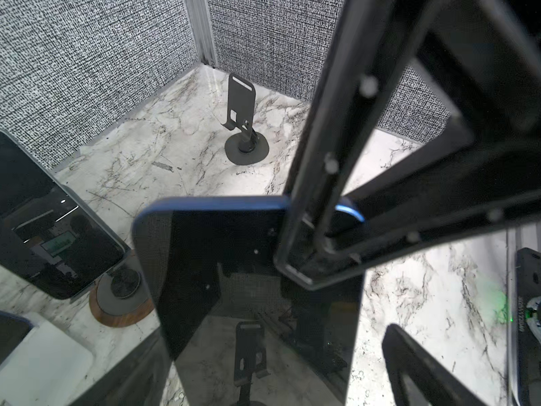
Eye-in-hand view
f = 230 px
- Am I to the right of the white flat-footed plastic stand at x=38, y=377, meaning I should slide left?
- Yes
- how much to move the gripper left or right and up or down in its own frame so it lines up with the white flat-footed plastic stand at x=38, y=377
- 25.7cm to the left, 17.4cm down
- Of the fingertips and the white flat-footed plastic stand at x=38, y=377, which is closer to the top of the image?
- The fingertips
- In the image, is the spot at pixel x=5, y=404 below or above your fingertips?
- Below
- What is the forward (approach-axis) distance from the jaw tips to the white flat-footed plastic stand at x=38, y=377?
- About 8.5cm
